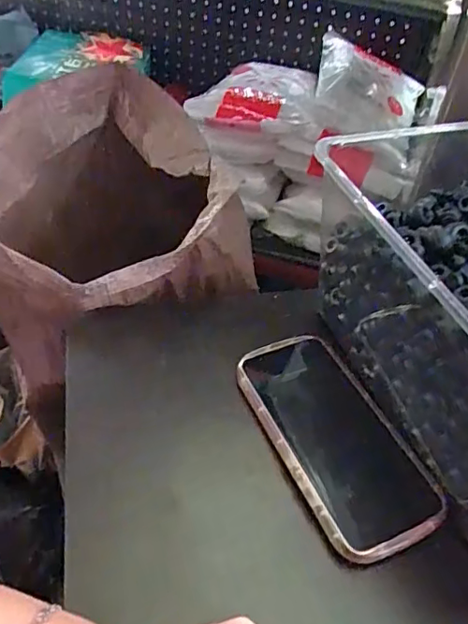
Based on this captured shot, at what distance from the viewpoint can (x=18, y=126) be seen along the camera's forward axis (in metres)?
0.614

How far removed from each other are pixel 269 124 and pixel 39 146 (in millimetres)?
326

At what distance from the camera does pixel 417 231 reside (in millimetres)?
345

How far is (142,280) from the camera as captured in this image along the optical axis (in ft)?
1.451

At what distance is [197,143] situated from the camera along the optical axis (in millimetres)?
655

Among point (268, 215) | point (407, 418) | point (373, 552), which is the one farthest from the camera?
point (268, 215)

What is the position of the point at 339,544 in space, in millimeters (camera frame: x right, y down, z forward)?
(60, 133, 322)

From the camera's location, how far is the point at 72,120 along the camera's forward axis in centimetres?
69.4

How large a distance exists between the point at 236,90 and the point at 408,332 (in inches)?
25.76

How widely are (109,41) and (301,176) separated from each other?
453mm

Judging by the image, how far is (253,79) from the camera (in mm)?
879

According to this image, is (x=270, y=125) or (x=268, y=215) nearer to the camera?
(x=270, y=125)

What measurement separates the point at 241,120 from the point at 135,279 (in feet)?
1.471

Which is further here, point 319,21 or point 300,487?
point 319,21

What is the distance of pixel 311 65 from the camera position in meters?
1.006

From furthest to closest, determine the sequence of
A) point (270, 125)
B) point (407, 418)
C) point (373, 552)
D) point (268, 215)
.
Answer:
point (268, 215)
point (270, 125)
point (407, 418)
point (373, 552)

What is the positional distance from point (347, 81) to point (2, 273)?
59.0cm

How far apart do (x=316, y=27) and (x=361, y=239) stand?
2.455 feet

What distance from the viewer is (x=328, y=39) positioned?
92.6 centimetres

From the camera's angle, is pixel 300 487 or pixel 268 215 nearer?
pixel 300 487

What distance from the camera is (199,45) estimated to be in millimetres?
1031

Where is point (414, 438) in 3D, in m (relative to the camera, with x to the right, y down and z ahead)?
(0.118, 0.082, 0.363)

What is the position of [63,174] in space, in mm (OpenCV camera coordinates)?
(-232, -188, 733)
